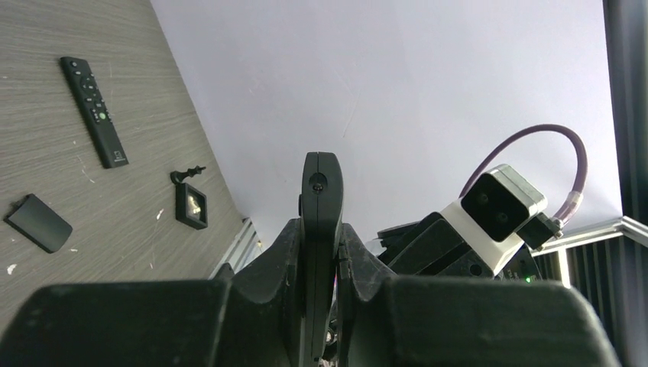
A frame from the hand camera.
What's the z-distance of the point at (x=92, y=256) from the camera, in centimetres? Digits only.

39.0

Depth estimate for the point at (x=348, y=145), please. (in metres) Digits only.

0.815

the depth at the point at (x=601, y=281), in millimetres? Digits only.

3156

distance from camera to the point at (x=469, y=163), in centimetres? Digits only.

82.4

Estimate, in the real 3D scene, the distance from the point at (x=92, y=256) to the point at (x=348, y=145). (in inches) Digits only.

22.5

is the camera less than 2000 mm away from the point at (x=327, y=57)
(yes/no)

Yes

